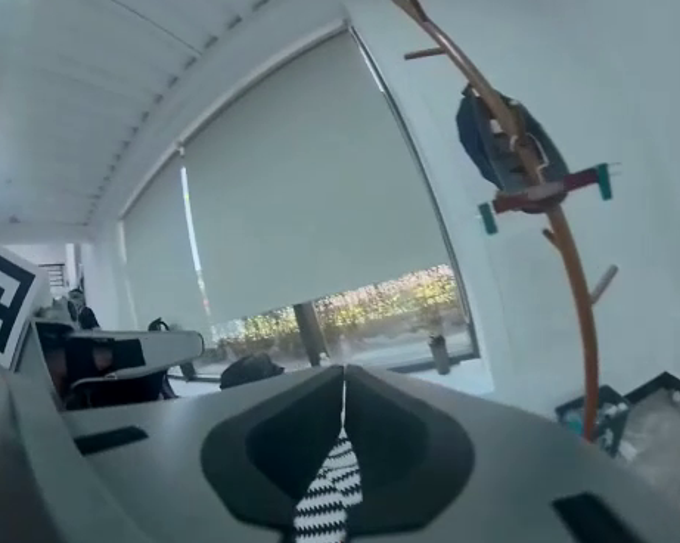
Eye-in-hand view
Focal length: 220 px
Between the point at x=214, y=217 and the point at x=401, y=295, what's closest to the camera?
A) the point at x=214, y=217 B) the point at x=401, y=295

B

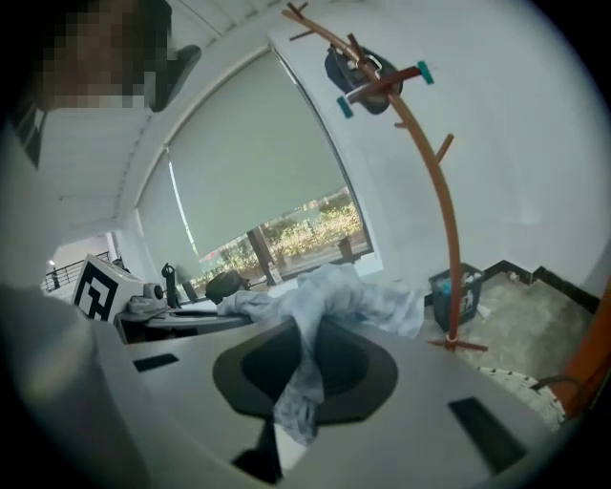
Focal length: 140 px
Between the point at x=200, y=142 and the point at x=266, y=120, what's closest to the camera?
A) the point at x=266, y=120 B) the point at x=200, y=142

A

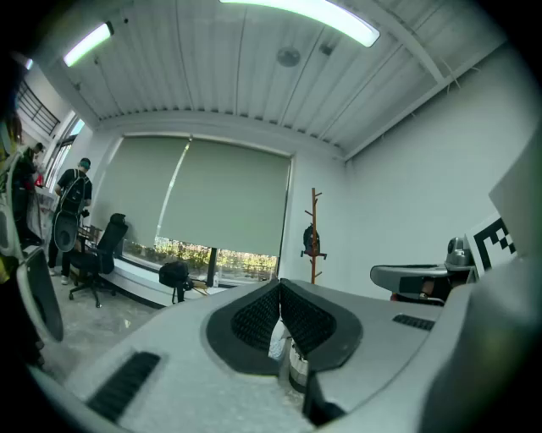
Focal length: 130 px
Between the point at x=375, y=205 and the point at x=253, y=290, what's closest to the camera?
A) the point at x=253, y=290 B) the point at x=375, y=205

A

